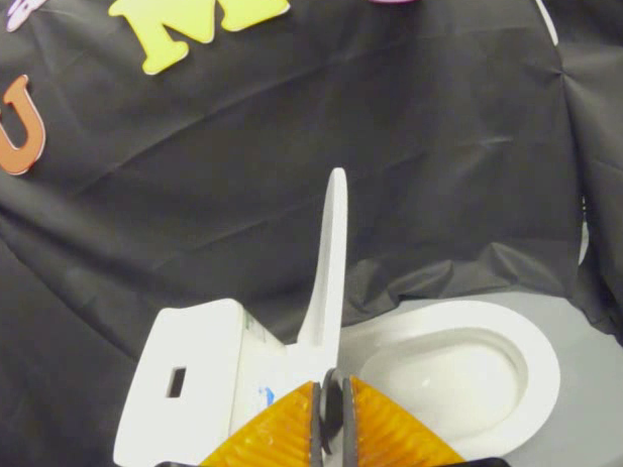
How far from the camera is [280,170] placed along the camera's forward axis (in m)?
0.902

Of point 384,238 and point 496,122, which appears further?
point 384,238

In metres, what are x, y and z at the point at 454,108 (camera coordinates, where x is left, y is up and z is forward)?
(-0.398, 0.419, 0.799)

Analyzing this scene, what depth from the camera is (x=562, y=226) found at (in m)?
0.829

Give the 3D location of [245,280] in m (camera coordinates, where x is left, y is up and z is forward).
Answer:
(0.240, -0.195, 1.158)

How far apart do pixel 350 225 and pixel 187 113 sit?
0.640m

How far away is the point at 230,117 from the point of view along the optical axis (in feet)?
2.555

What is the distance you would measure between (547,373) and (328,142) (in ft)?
2.634

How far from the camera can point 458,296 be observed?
1101 mm

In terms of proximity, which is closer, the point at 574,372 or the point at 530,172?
the point at 574,372

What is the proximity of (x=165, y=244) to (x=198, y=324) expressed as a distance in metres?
0.587

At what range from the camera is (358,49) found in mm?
689

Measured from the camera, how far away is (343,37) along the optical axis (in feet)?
2.175

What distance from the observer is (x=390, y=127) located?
84.8cm

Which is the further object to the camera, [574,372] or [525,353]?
[574,372]

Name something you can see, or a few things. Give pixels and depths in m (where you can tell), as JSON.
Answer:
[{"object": "tank", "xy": [184, 387], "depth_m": 0.398}, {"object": "white toilet lid", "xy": [332, 262]}, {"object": "grey floor", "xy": [619, 402]}]

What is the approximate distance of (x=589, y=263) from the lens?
0.852m

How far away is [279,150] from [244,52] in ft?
1.074
